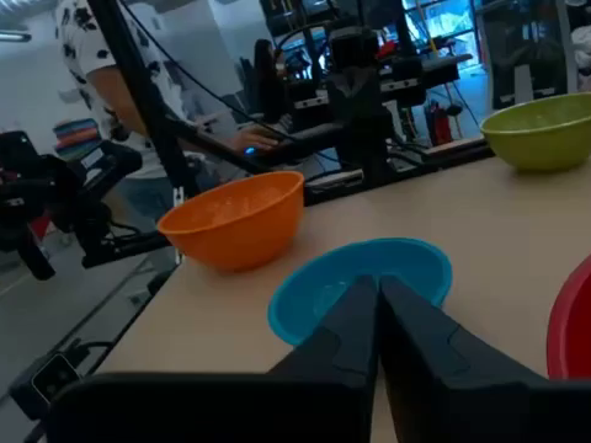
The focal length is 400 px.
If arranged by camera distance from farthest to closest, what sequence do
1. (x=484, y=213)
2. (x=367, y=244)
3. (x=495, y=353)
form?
(x=484, y=213), (x=367, y=244), (x=495, y=353)

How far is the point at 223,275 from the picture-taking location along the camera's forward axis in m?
0.608

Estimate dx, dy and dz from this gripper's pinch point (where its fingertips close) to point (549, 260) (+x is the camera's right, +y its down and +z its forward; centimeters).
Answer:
(22.5, 1.9, 25.6)

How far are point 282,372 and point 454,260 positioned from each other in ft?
1.346

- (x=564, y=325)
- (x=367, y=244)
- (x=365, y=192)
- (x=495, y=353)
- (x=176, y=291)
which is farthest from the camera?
(x=365, y=192)

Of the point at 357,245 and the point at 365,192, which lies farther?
the point at 365,192

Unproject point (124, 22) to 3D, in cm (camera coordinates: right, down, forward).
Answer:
(-28.2, -33.1, 69.2)

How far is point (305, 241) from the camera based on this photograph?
0.624 m

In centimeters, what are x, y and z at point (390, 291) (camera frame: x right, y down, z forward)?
(2.2, 1.6, 9.2)

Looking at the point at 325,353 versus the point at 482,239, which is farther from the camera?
the point at 482,239

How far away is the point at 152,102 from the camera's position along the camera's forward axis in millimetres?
728

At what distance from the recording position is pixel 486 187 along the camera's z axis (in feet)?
1.895

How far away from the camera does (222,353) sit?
0.418 metres

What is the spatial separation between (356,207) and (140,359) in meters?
0.403

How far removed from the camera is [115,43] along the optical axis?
0.696 meters

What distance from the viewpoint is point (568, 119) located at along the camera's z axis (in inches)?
22.71

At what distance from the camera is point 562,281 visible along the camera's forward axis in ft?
1.088

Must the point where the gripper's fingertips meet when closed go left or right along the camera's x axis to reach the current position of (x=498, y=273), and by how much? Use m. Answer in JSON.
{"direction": "right", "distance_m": 0.178}

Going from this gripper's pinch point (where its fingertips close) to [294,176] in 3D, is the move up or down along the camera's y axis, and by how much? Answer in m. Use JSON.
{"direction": "up", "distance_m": 0.087}

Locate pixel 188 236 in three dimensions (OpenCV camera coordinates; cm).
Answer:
(-13.2, 1.9, 51.8)

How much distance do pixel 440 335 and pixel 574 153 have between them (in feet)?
1.884

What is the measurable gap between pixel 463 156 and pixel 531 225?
12.27 inches

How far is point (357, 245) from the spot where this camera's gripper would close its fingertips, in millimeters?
282

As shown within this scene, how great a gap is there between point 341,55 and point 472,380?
58.2 centimetres

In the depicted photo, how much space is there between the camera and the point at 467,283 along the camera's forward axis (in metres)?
0.379

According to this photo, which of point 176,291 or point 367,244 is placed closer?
point 367,244

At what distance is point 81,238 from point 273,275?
52.9 cm
